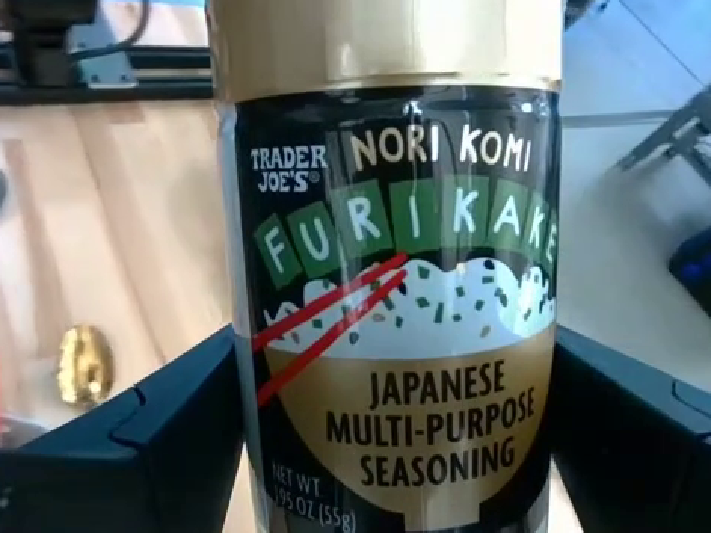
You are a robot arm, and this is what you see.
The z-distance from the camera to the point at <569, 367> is 91 mm.
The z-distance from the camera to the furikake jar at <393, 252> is 70 mm.
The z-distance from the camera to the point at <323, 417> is 75 mm.
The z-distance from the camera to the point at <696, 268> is 2362 mm.
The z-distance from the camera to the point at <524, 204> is 74 mm.
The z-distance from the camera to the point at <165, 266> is 477 mm.
